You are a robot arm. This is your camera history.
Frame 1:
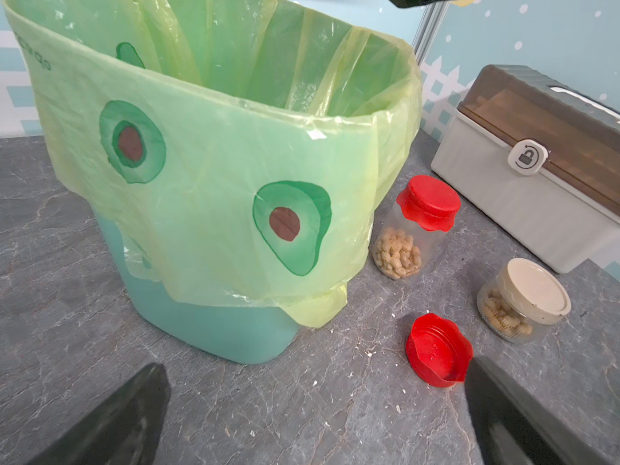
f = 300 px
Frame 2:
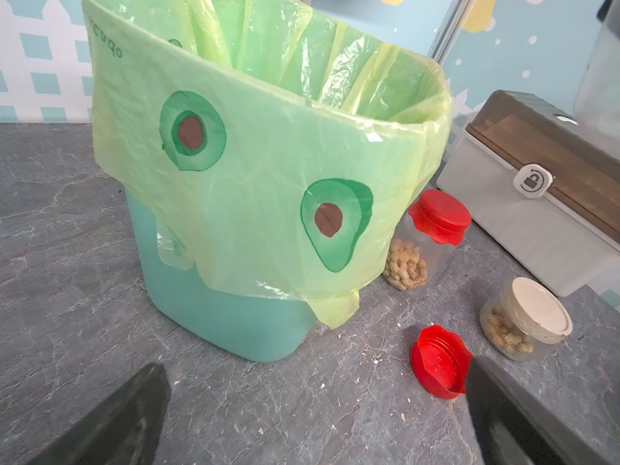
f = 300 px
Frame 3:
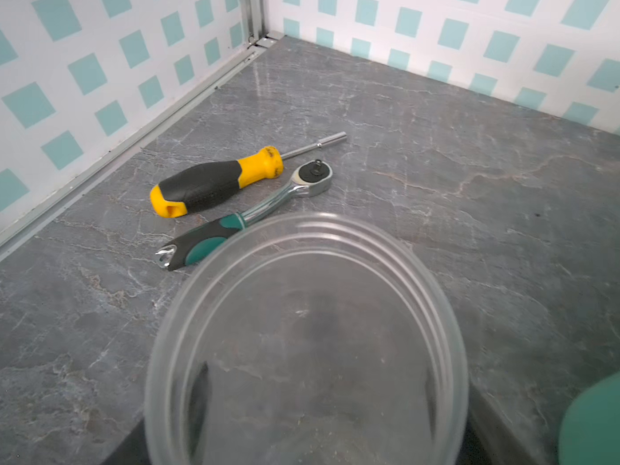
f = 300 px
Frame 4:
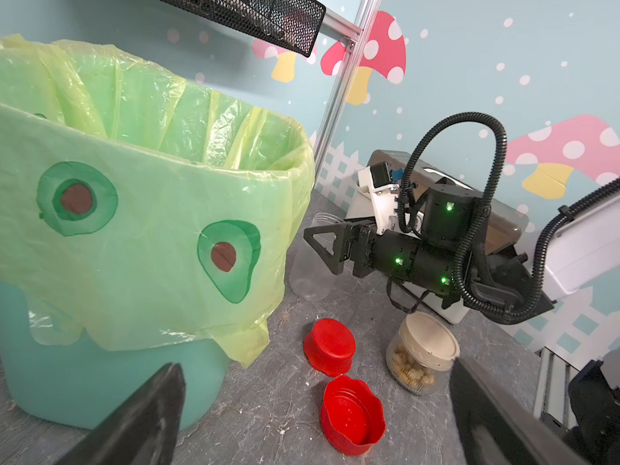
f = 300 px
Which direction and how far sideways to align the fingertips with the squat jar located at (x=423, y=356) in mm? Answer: 144 mm to the right or so.
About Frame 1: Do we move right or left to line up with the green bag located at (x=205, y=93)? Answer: Left, I think.
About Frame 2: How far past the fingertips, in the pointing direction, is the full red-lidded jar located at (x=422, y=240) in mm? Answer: Something like 253 mm.
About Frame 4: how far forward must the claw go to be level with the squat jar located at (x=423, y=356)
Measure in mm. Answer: Roughly 206 mm ahead of the tips.
